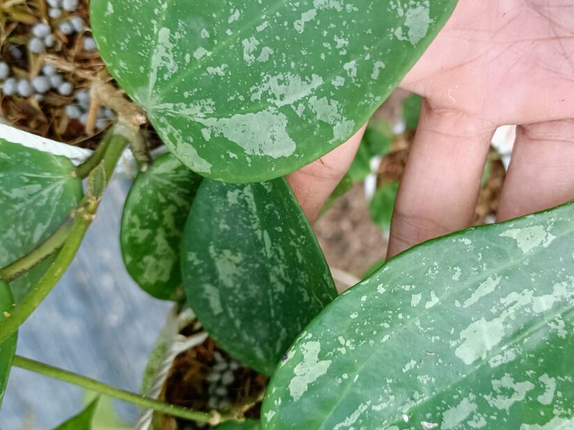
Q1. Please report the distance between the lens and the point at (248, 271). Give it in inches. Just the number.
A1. 11.3

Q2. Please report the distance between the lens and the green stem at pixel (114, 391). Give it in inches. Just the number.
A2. 10.1

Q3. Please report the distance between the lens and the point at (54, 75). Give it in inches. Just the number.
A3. 12.7

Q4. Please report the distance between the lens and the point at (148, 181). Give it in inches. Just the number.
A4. 11.5

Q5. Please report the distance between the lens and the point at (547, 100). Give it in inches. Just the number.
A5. 12.8

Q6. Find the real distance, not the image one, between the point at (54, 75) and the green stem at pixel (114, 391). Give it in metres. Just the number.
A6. 0.112

